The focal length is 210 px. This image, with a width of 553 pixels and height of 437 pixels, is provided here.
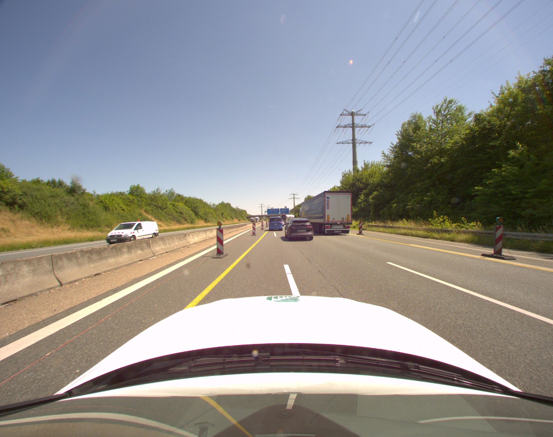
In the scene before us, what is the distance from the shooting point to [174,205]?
6633 cm

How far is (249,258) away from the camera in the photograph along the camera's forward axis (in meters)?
7.99

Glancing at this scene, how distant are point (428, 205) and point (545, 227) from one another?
10656 millimetres

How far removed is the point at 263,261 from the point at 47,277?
551 cm

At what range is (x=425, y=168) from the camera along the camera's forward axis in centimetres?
2501

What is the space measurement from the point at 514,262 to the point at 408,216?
740 inches

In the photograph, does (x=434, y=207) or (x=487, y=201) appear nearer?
(x=487, y=201)

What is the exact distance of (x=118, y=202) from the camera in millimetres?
40670

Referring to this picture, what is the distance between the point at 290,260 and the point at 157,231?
1903cm

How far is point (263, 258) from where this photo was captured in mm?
8028

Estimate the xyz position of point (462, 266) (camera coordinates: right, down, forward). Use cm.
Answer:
(548, 147, 623)

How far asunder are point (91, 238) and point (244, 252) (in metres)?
26.6

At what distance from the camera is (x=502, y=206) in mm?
13758

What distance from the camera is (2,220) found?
22.2 metres

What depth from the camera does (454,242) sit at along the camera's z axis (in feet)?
40.1

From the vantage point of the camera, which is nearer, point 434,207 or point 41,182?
point 434,207

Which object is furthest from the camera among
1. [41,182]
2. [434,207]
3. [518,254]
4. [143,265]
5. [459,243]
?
[41,182]

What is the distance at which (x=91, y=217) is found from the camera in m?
30.7

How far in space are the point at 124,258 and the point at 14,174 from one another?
41.2 meters

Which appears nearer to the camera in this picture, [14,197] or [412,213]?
[412,213]

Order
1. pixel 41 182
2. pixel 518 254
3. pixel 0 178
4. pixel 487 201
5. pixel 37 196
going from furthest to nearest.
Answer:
pixel 41 182
pixel 0 178
pixel 37 196
pixel 487 201
pixel 518 254

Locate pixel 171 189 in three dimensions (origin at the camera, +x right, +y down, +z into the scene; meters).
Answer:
(-40.72, -10.28, 77.57)

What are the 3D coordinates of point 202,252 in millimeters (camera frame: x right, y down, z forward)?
(-3638, 1638, 9616)
